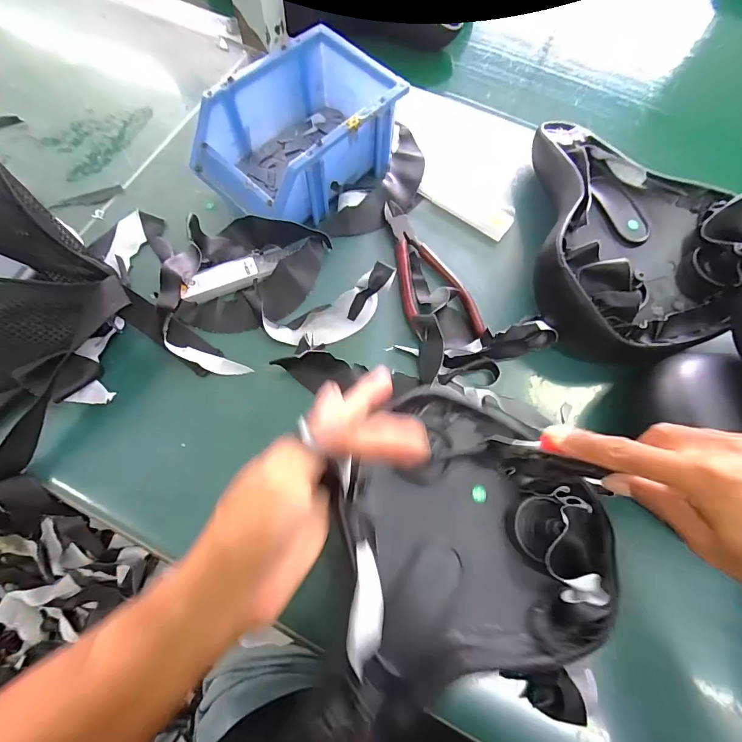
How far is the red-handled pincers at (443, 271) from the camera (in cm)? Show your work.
Opposite edges: (384, 207), (485, 332)
True size ~ 15.0 cm
Size in pixels = sqrt((485 - 384)**2 + (332 - 207)**2) = 161 px
Focal length ~ 400 px
Distance from the camera = focal length * true size / size in pixels = 400 * 15.0 / 161 = 37.3 cm
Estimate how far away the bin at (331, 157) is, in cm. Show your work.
Opposite edges: (215, 192), (388, 69)
True size ~ 20.2 cm
Size in pixels = sqrt((388 - 215)**2 + (192 - 69)**2) = 212 px
Distance from the camera = focal length * true size / size in pixels = 400 * 20.2 / 212 = 38.1 cm
